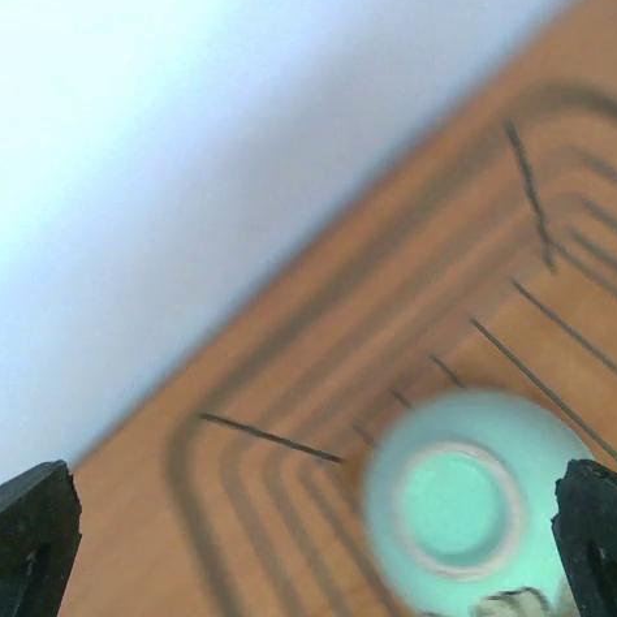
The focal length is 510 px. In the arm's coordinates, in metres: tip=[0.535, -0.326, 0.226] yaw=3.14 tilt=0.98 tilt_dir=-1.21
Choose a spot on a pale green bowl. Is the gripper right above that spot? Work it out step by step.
Pale green bowl: pixel (460, 505)
Where the gripper would land: (472, 525)
Error right in the picture ≈ -0.004 m
Error up in the picture ≈ 0.008 m
Picture right, in the arm's axes = (cos(yaw), sin(yaw)) = (cos(3.14), sin(3.14)) = (-1.000, 0.002)
Picture up, in the arm's axes = (-sin(yaw), cos(yaw)) = (-0.002, -1.000)
Move = error right · picture right + error up · picture up = -0.004 · (-1.000, 0.002) + 0.008 · (-0.002, -1.000) = (0.004, -0.008) m
Goal = tip + move = (0.535, -0.326) + (0.004, -0.008) = (0.539, -0.334) m
Length of the move = √(0.004² + (-0.008)²) = 0.009 m
Lined up (within 0.02 m)? 0.009 < 0.02, so yes
